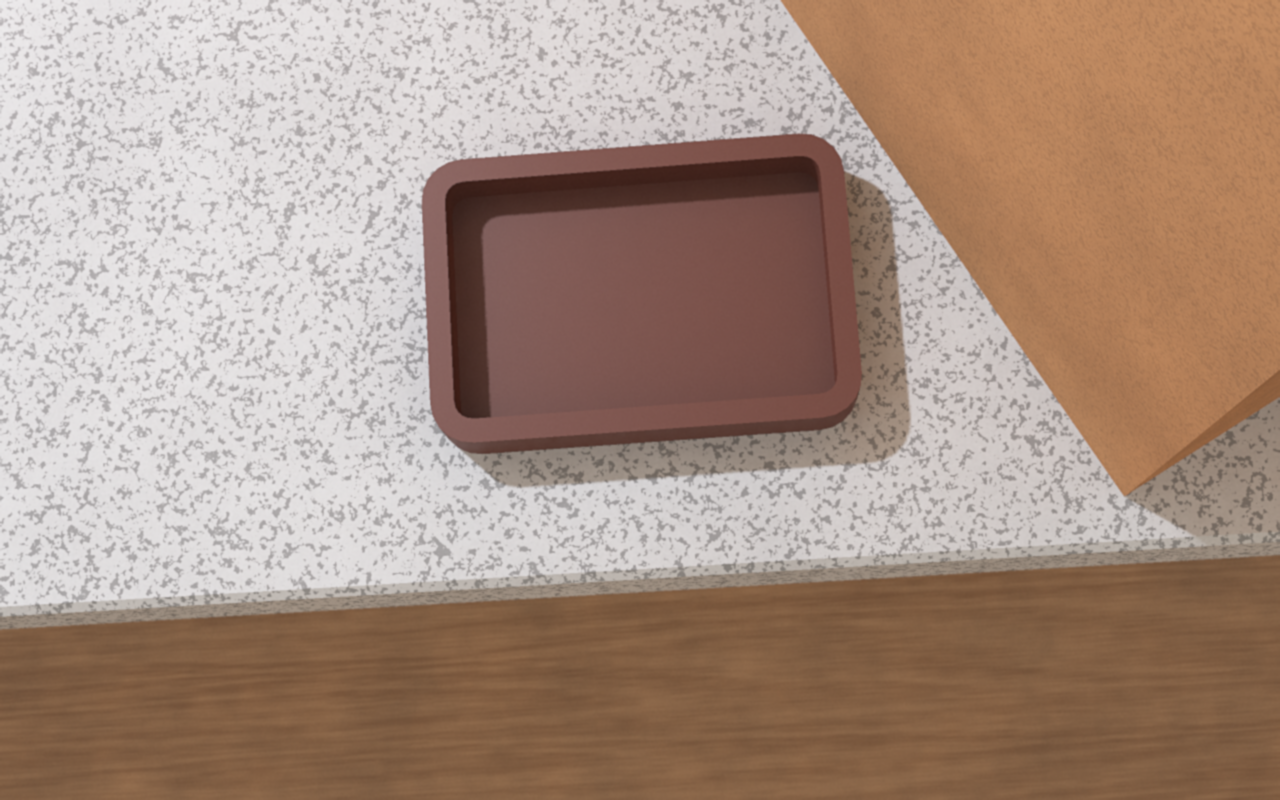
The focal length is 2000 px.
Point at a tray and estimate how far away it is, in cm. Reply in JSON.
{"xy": [640, 294], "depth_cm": 44.6}
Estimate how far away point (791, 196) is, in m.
0.45
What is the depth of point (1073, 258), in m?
0.37
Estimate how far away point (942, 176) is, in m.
0.42
